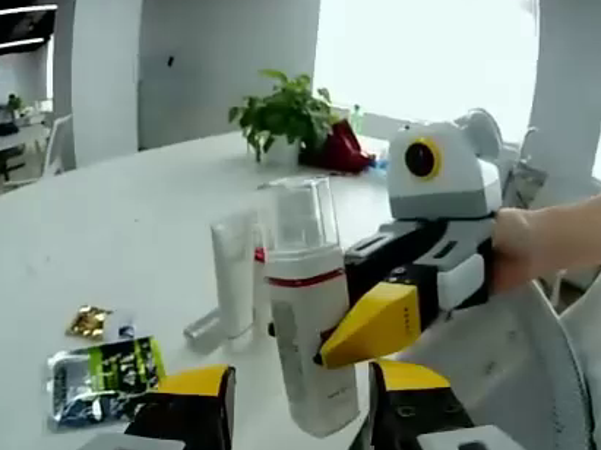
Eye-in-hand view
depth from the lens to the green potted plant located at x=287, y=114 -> 99.4 cm
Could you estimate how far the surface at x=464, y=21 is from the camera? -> 170.9 cm
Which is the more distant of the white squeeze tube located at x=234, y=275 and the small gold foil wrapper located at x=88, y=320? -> the small gold foil wrapper
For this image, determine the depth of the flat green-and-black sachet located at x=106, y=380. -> 28.0 cm
